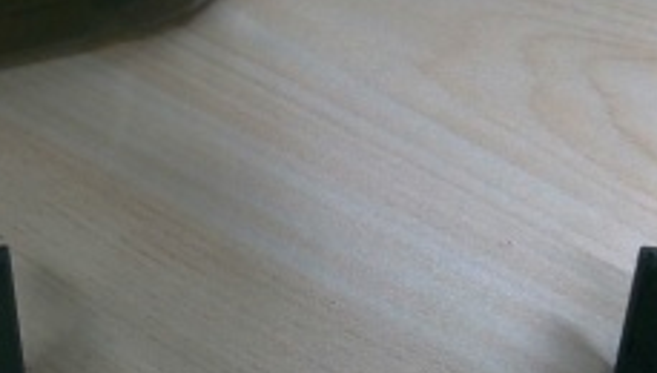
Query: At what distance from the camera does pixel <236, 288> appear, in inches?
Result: 4.0 inches
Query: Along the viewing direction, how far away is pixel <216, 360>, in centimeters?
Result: 9.6 centimeters
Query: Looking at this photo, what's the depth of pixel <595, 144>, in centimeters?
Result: 12.4 centimeters
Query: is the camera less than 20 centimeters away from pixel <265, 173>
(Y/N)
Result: Y
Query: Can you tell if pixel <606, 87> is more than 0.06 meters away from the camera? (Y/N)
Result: Y
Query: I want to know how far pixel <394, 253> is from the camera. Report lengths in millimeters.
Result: 109 millimeters
